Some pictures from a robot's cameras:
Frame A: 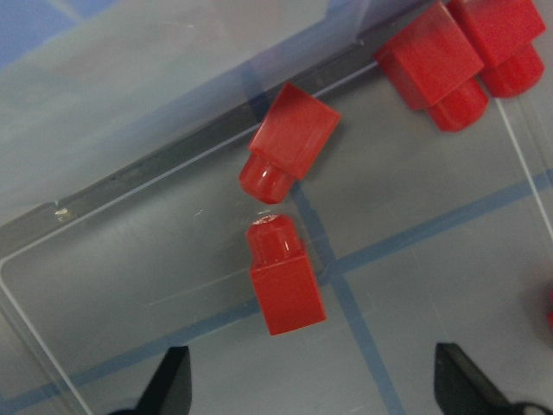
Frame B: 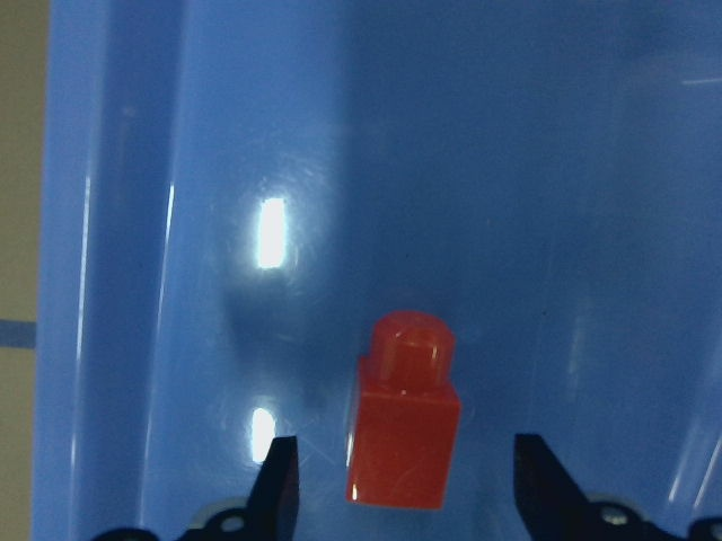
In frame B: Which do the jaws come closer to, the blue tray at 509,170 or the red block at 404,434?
the red block
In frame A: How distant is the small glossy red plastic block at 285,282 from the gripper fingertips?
47 millimeters
